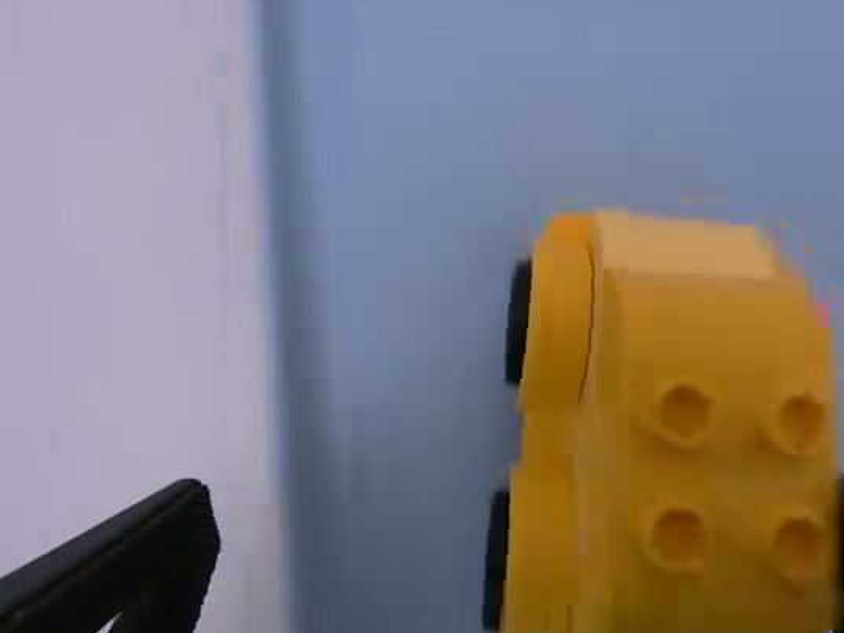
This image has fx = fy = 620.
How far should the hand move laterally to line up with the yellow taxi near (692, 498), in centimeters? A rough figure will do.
Roughly 2 cm right for the yellow taxi near (692, 498).
